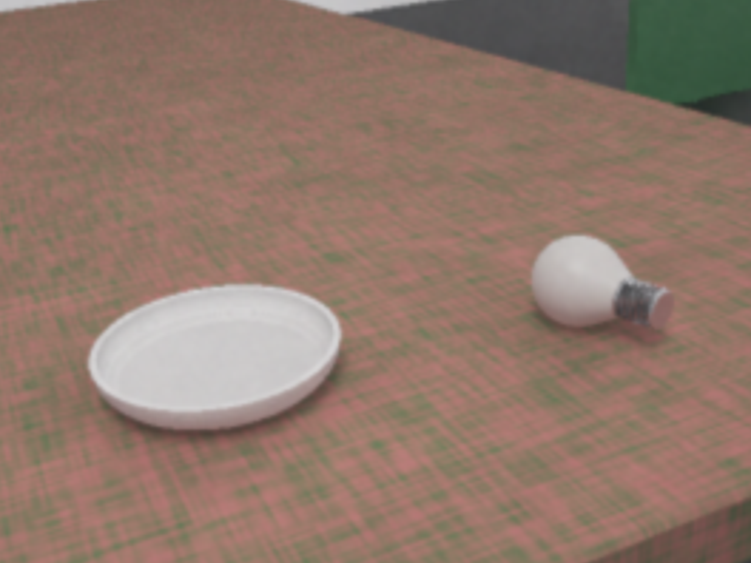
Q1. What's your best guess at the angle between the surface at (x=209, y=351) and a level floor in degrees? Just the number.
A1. 0

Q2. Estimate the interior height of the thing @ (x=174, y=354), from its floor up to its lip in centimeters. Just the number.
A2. 1.3

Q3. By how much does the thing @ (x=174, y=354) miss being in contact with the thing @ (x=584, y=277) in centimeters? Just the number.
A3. 8.4

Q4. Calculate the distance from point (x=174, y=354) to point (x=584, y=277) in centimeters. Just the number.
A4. 17.1

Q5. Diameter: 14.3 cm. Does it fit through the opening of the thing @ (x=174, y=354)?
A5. No

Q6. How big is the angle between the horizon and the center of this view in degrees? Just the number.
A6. 26

